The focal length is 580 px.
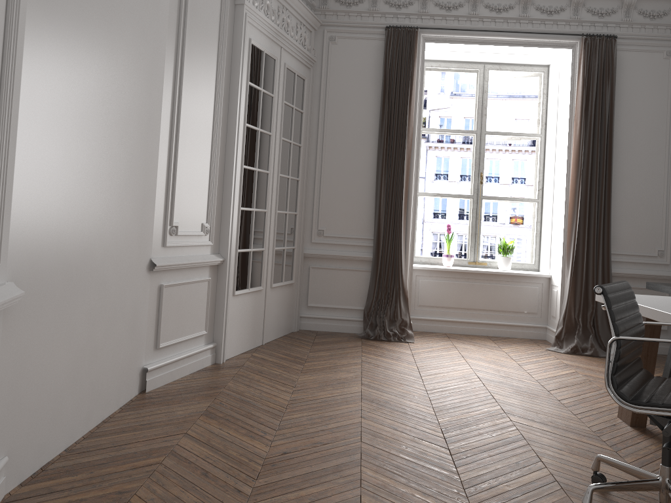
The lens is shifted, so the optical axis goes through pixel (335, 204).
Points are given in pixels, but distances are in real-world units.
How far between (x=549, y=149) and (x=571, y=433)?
3.77 metres

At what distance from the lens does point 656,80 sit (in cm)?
582

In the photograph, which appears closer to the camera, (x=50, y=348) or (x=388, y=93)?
(x=50, y=348)

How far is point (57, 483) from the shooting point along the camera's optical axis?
2.32m

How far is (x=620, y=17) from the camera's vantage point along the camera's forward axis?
5832mm

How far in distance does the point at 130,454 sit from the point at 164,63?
7.40ft

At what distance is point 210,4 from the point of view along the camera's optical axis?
4.10m

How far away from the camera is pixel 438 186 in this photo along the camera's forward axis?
9.42m

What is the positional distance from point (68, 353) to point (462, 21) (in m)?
4.86

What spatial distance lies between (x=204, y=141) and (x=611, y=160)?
3957 mm

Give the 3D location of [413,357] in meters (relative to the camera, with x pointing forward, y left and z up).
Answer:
(4.92, -0.67, -1.30)

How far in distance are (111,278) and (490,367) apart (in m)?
3.11

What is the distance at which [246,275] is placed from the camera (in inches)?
186

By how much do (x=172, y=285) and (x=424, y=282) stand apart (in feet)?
10.4

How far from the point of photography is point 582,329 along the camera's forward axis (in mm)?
5607

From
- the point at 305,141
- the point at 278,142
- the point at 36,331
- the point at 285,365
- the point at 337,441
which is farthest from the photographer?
the point at 305,141

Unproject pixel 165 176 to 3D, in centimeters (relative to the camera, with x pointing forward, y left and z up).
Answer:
(369, 108, 18)

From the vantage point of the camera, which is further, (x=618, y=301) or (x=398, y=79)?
(x=398, y=79)

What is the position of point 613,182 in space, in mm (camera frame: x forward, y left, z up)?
(5809, -2783, 222)

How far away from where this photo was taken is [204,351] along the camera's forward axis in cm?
418

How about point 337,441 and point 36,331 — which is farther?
point 337,441

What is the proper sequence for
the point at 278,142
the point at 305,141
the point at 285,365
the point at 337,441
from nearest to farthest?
1. the point at 337,441
2. the point at 285,365
3. the point at 278,142
4. the point at 305,141

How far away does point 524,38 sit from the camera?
5.85 m
